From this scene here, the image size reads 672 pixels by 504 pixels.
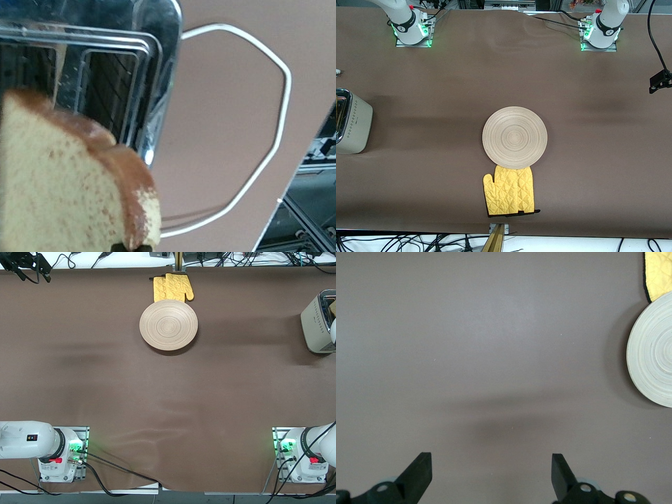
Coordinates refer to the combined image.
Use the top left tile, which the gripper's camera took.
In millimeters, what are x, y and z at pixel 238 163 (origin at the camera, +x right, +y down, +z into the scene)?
(117, 63, 631)

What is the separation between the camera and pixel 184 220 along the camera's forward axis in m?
0.66

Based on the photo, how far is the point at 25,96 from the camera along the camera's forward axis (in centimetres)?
22.7

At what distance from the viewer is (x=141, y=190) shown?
0.499 ft

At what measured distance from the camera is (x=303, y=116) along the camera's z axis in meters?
0.63

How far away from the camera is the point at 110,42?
23.2cm

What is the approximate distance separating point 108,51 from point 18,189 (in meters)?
0.10

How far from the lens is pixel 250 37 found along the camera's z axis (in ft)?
1.64

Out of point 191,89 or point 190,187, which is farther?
point 190,187

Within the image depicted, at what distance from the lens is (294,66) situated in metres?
0.56

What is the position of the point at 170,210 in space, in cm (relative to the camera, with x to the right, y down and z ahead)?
(0.4, 14.4, 63.2)

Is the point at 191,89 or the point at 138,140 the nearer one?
the point at 138,140

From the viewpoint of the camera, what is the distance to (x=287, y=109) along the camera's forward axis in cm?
60.3

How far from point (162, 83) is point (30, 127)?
9.7 centimetres

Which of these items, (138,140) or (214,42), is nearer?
(138,140)

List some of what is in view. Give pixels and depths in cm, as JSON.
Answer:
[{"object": "bread", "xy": [65, 197], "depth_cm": 18.3}]

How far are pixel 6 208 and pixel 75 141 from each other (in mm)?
104

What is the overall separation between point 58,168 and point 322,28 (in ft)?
1.56
